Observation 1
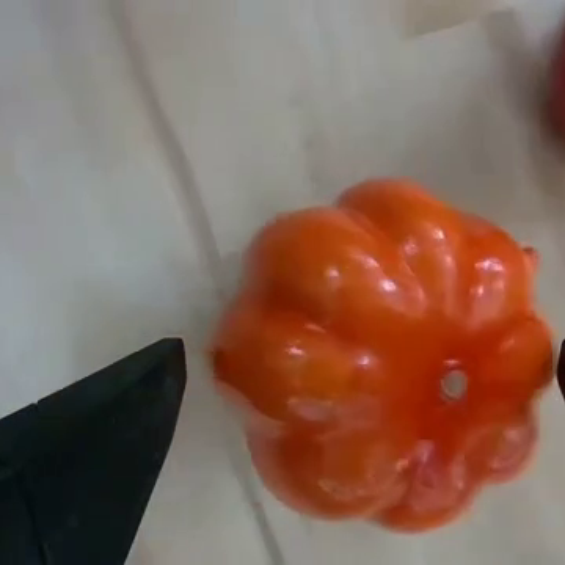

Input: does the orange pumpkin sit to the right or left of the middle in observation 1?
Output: right
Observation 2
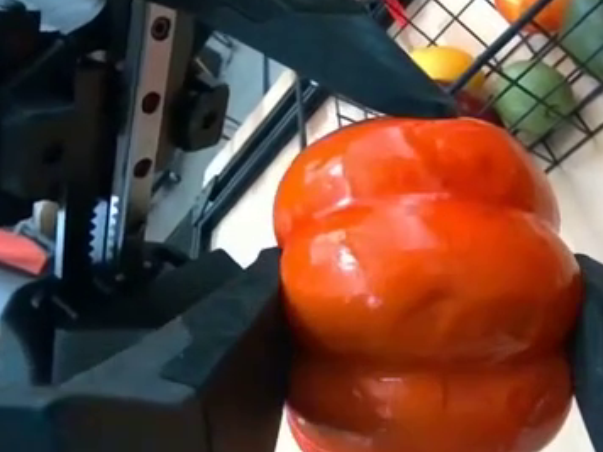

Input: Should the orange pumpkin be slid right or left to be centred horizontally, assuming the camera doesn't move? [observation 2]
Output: left
